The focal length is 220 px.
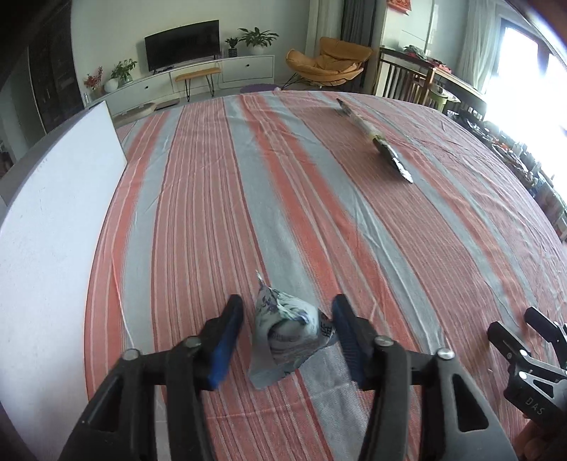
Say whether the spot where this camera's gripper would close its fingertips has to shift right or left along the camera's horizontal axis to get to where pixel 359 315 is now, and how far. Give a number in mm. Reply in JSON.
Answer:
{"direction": "right", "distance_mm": 48}

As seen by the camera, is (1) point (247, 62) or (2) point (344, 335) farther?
(1) point (247, 62)

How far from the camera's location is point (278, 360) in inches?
3.80

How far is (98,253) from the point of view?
0.146 metres

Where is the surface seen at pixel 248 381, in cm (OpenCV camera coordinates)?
(-2.1, 7.8, 10.5)

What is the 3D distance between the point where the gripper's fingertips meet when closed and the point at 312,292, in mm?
20

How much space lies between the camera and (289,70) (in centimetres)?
205.6

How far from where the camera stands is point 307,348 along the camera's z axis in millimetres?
95

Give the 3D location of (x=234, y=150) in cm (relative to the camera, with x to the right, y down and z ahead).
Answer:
(-6.1, -11.1, 23.8)

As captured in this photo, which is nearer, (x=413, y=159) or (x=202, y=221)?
(x=202, y=221)

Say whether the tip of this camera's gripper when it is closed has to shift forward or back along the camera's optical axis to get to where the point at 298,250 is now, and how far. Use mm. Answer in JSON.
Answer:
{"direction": "forward", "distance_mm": 28}

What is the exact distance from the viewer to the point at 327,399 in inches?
3.91

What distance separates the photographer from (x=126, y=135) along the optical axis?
29.1 centimetres

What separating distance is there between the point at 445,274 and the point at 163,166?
12.46 inches

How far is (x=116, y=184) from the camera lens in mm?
197

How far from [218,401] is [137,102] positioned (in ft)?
9.538

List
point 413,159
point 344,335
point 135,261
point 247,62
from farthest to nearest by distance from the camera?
point 247,62, point 413,159, point 135,261, point 344,335

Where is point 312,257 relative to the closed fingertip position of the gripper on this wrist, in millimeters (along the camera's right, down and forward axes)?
(19, -25, 25)

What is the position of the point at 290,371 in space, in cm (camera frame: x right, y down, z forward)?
(0.2, 6.9, 10.5)

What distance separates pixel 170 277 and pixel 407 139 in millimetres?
385

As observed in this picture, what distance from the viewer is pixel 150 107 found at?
164.9 cm

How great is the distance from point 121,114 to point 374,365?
3.038 meters

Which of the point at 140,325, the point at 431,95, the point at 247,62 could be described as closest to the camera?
the point at 140,325

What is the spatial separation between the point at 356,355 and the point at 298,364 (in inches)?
1.65

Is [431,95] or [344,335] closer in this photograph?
[344,335]

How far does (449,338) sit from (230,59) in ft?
9.150

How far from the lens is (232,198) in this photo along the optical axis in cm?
18.8
